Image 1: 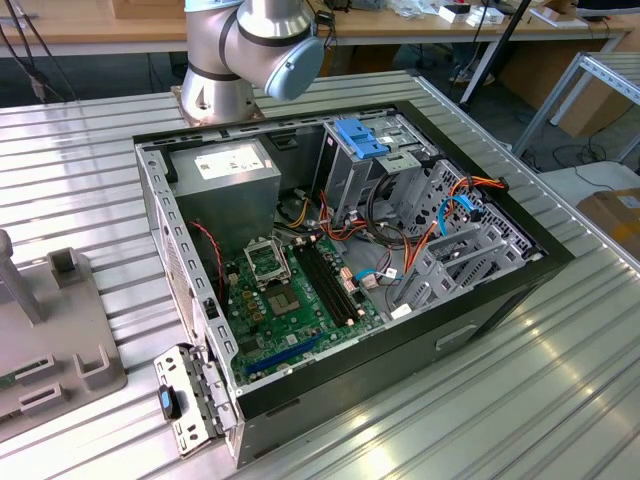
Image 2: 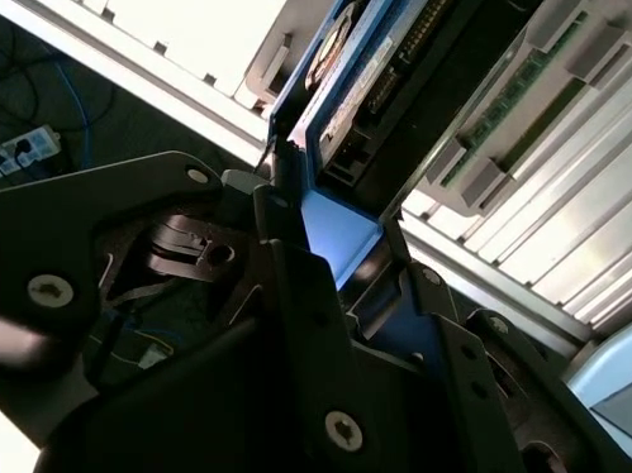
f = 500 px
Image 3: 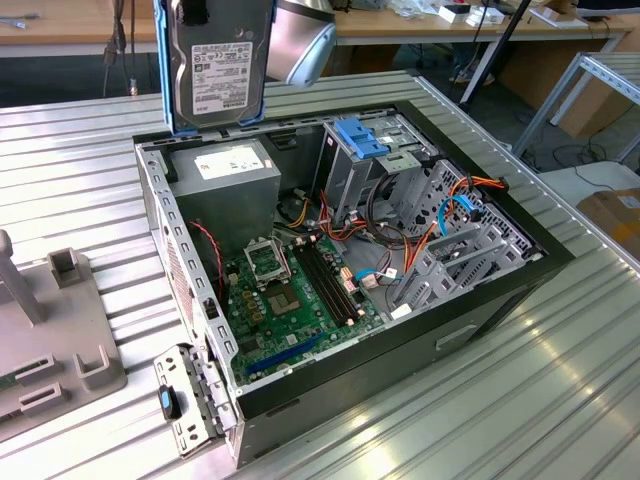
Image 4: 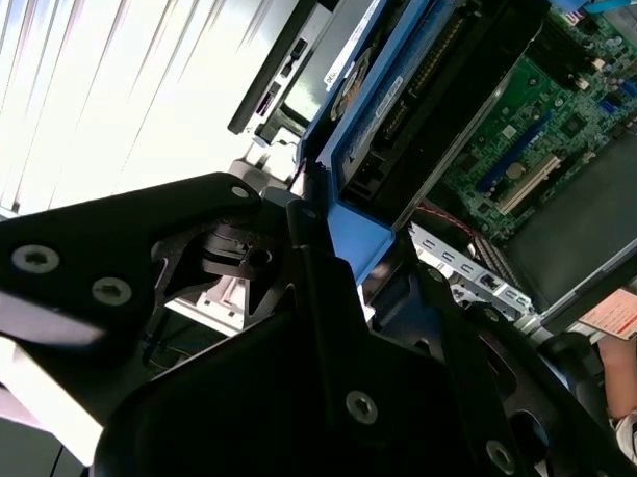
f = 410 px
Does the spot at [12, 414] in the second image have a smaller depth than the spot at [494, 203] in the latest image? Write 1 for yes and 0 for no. 1
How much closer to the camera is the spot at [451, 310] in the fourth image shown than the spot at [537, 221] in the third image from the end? 305 mm
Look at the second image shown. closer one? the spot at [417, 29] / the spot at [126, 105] the spot at [417, 29]
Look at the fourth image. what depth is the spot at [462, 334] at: approx. 97 mm
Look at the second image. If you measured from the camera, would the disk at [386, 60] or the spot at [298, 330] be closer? the spot at [298, 330]
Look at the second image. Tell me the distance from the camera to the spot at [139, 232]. approx. 96 mm
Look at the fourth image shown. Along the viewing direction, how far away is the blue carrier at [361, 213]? approx. 134 mm
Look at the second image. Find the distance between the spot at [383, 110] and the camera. approx. 129 mm
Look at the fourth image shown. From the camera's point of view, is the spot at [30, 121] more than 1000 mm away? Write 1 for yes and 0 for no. 0
